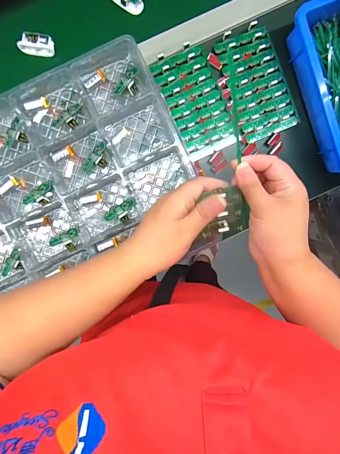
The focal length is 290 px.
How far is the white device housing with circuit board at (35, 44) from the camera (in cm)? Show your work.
Edge pixels: (16, 42), (54, 48)
Actual span ~ 6.7 cm
Apparent span = sqrt((54 - 16)**2 + (48 - 42)**2) = 38 px
Distance = focal length * actual span / apparent span = 290 * 6.7 / 38 = 51.1 cm
